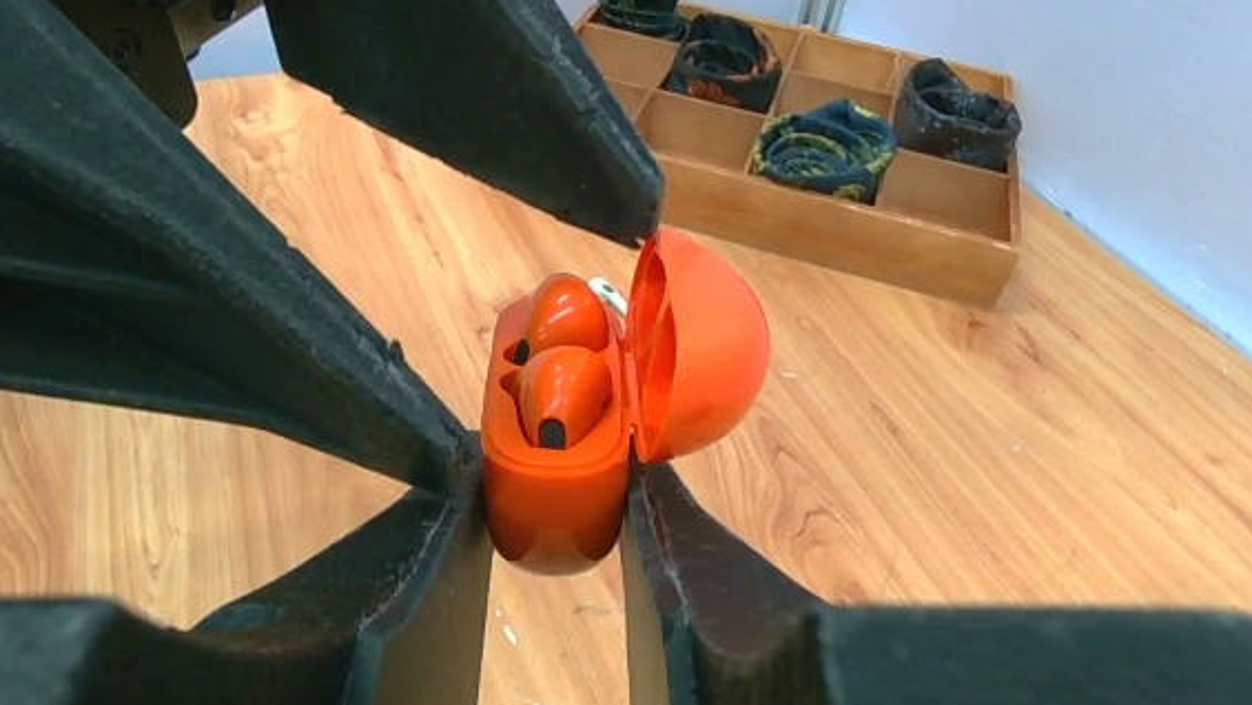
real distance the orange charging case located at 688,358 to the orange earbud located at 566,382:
2 centimeters
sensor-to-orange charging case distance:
11 centimeters
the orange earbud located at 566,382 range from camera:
11 centimeters
